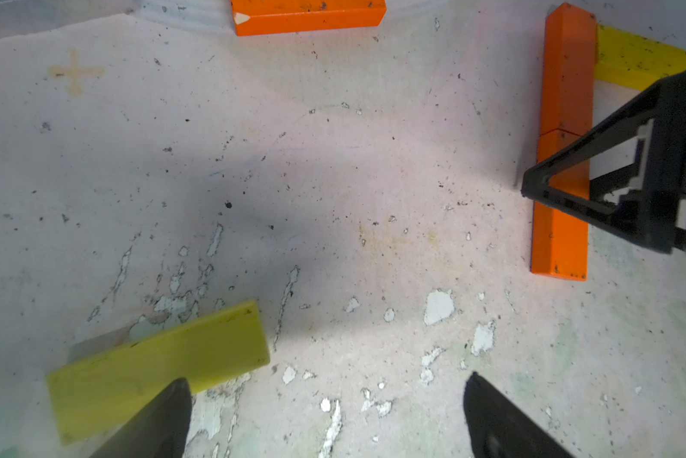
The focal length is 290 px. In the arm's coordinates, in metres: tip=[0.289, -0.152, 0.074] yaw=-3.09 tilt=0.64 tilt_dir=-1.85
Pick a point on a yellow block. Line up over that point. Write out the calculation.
Yellow block: at (154, 366)
Where the gripper would land: (299, 335)
Offset right in the image ≈ -0.065 m
Offset up in the image ≈ -0.006 m
Image right, in the arm's axes = (cos(yaw), sin(yaw)) = (cos(-3.09), sin(-3.09)) = (-0.999, -0.052)
Image up, in the arm's axes = (-sin(yaw), cos(yaw)) = (0.052, -0.999)
Move = offset right × image right + offset up × image up = -0.065 × (-0.999, -0.052) + (-0.006) × (0.052, -0.999) = (0.065, 0.009) m
Target = tip + move = (0.289, -0.152) + (0.065, 0.009) = (0.354, -0.143) m
Distance to move = √(0.065² + 0.009²) = 0.066 m
Lined up to begin with (within 0.02 m)? 0.066 ≥ 0.02, so no
